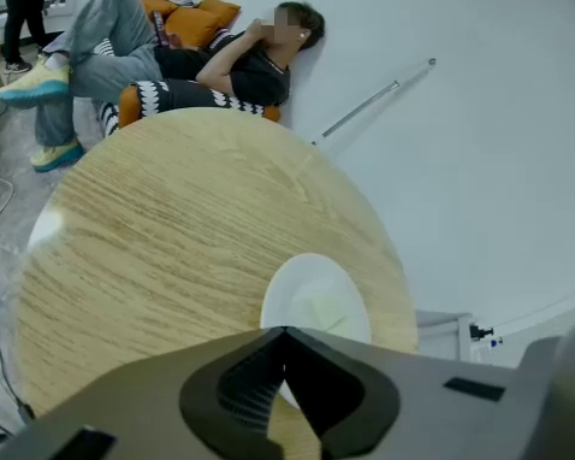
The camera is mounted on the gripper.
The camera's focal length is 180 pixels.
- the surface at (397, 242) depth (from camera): 0.71 m
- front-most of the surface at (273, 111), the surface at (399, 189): the surface at (399, 189)
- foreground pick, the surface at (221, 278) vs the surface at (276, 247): the surface at (221, 278)
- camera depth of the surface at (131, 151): 0.12 m
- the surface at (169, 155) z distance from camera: 0.14 m
